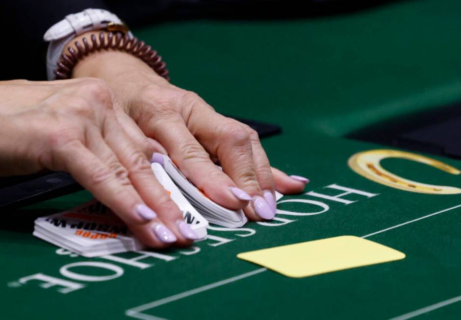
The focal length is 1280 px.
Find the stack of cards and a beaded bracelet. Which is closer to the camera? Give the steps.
Stack of cards: at (107, 226), depth ≈ 68.2 cm
Beaded bracelet: at (113, 45), depth ≈ 86.9 cm
Comparison: 68.2 < 86.9
Answer: stack of cards
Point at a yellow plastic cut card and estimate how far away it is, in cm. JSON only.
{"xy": [322, 256], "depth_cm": 66.4}
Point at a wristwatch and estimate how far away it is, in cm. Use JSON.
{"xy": [77, 29], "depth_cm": 87.8}
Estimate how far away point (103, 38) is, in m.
0.87
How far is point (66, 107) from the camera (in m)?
0.68
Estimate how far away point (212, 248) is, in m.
0.68
